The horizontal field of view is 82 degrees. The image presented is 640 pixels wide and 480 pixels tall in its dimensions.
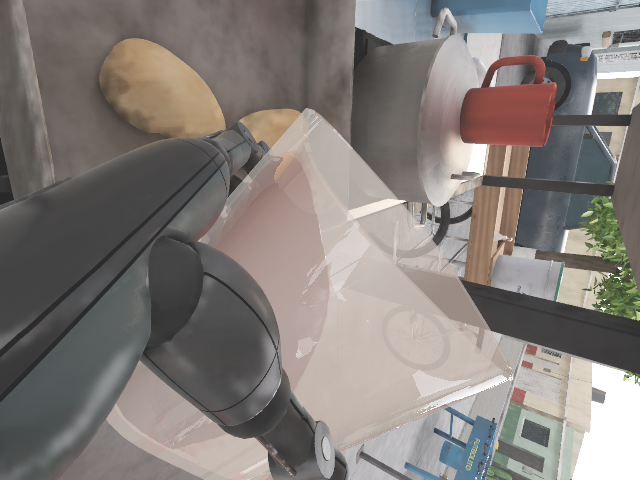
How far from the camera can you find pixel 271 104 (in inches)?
16.75

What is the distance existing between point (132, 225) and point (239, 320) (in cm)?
3.4

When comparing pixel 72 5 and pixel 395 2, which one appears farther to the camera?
pixel 395 2

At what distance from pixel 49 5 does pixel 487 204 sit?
2.228 metres

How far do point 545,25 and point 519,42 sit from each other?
31.11 inches

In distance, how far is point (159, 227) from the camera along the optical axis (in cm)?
8.7

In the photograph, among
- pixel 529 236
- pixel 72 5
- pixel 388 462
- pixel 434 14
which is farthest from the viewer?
pixel 529 236

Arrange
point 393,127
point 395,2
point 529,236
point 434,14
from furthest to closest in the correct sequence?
1. point 529,236
2. point 434,14
3. point 395,2
4. point 393,127

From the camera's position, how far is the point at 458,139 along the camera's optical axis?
0.552 metres

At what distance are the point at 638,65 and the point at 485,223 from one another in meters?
17.464

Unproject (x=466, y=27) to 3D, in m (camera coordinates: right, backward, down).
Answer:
(0.323, -0.808, -0.468)

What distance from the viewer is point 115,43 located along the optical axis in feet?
0.921

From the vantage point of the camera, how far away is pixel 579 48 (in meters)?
6.298

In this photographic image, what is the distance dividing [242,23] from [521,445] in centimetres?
2314.1

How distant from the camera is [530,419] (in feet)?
65.066

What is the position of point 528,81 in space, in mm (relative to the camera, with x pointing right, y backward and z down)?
(3830, -6735, -2911)

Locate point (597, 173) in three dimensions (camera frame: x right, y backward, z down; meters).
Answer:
(5.024, -6.639, -1.204)

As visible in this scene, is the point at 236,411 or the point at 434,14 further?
the point at 434,14

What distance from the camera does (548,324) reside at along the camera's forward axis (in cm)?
32.6

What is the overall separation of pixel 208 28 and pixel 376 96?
25.3 cm

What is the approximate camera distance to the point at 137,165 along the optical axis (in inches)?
3.82

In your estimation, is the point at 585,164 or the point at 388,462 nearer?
the point at 388,462

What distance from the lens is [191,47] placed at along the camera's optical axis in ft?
1.090
